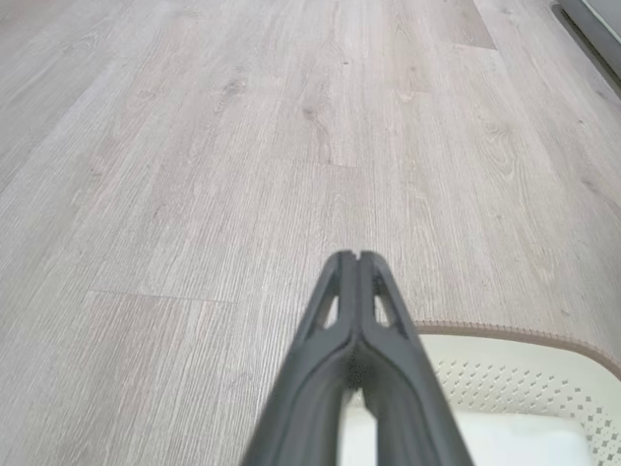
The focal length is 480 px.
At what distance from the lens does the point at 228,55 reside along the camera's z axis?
1.101m

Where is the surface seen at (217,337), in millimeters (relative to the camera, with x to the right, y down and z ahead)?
(-110, 124, 604)

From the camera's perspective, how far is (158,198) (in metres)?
0.767

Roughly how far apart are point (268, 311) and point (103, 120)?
0.509 meters

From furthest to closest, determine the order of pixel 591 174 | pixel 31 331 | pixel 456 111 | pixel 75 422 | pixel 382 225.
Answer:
pixel 456 111 → pixel 591 174 → pixel 382 225 → pixel 31 331 → pixel 75 422

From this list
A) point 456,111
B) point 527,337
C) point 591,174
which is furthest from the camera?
point 456,111

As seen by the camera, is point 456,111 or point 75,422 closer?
point 75,422

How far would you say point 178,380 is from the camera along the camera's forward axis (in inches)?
22.28

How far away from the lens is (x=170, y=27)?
117.7 centimetres

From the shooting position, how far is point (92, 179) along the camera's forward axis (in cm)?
78.8

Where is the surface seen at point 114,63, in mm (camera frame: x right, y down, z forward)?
(-407, -356, 1038)

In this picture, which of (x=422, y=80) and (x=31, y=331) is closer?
(x=31, y=331)

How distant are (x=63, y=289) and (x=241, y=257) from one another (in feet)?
0.725

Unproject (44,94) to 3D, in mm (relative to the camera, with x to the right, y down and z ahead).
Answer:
(-497, -263, 947)

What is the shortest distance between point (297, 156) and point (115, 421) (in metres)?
0.500

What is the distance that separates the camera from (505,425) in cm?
47.5

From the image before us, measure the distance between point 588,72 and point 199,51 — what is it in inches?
39.60

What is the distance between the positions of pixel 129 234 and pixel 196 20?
0.731 metres

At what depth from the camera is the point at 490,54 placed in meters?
1.222

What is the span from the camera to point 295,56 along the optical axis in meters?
1.120

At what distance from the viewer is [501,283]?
0.684m

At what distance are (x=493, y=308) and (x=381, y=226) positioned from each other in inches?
8.27

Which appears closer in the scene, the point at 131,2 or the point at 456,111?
the point at 456,111
